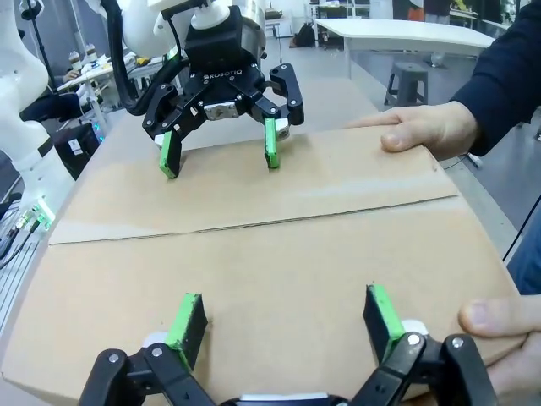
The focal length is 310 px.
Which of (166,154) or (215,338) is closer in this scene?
(215,338)

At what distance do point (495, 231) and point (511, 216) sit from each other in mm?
183

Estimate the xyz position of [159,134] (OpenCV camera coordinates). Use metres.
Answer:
(-0.096, -0.071, 0.262)

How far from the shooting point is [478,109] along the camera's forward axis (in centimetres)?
26.2

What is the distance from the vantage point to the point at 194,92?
26.5 cm

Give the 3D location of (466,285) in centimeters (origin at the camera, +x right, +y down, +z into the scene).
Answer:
(10.1, 3.7, 13.0)

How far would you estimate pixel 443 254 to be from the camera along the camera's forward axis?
0.486 feet

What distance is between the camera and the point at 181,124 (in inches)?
10.45

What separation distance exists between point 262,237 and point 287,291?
0.043m

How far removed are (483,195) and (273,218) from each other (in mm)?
1657

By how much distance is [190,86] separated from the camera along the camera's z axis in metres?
0.269

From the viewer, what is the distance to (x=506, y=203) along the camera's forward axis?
4.237 ft

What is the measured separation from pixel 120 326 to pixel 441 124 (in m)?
0.307

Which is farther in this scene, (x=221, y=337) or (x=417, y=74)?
(x=417, y=74)

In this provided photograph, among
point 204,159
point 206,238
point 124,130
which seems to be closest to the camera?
point 206,238

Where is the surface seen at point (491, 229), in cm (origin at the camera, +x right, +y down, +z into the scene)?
(107.9, 8.1, 119.8)

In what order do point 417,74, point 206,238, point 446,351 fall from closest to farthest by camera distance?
point 446,351 → point 206,238 → point 417,74

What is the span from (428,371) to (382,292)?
4.2cm

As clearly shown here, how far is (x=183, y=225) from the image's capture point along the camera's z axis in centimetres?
20.5

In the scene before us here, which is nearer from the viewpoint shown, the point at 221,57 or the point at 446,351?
the point at 446,351

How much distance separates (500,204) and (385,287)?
1662 mm

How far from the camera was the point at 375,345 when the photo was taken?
11.0 centimetres

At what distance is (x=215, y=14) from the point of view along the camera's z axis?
0.232 m
